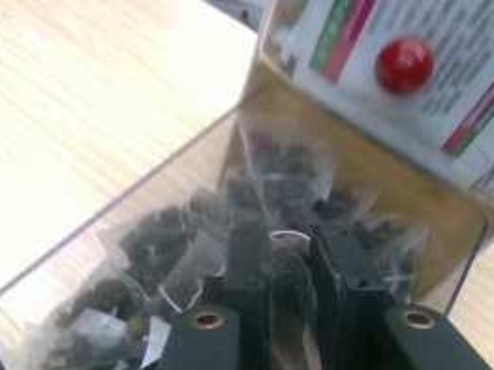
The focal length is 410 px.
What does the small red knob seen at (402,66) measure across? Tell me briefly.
The real-world width of the small red knob seen at (402,66) is close to 1.6 centimeters.
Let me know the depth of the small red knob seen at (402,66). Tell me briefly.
The distance from the camera to the small red knob seen at (402,66) is 12.2 centimeters.
